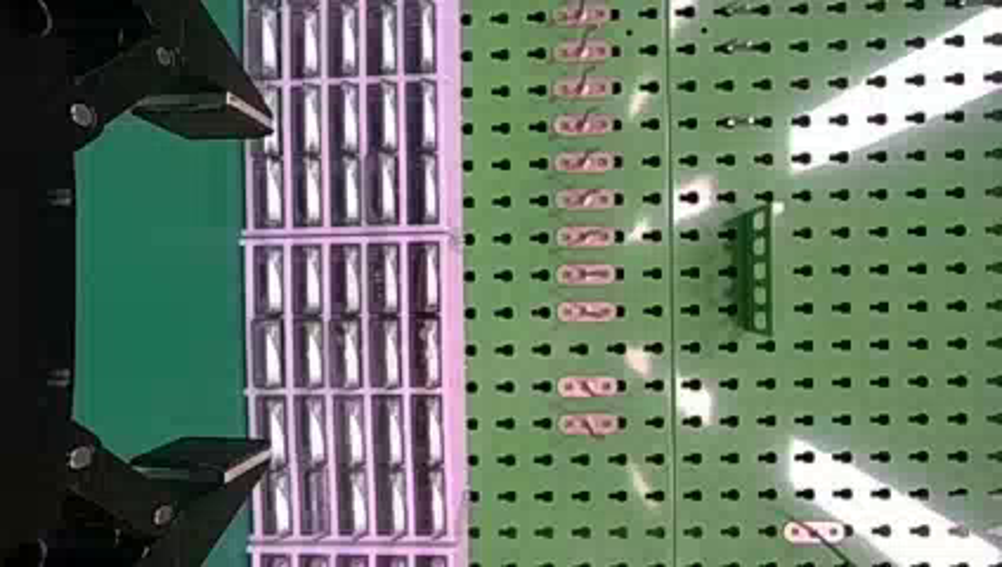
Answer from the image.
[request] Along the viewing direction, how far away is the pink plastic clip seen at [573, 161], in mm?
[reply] 680 mm
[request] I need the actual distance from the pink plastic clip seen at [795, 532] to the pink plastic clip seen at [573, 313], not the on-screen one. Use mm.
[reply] 416 mm
